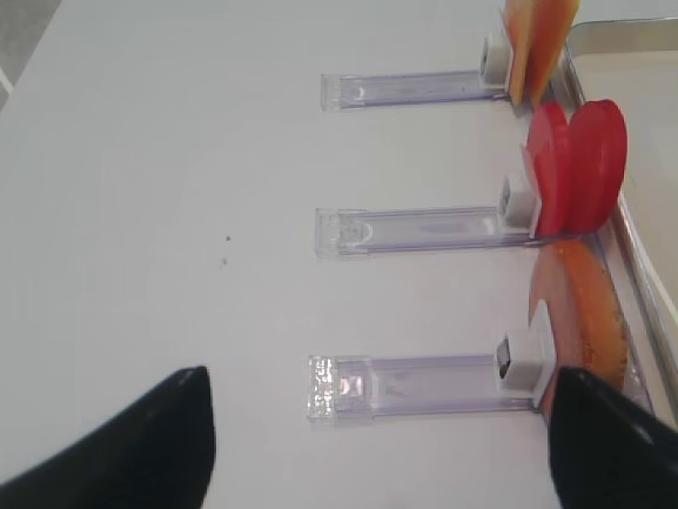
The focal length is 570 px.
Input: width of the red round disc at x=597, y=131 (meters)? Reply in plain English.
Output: About 0.027 m.
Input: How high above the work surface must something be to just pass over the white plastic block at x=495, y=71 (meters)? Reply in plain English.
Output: Its top is 0.046 m up.
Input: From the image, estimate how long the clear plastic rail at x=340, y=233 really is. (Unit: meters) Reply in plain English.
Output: My estimate is 0.144 m.
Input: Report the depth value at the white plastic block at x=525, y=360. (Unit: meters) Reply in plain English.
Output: About 0.290 m.
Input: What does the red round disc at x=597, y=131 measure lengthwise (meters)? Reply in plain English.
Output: I'd put the red round disc at x=597, y=131 at 0.077 m.
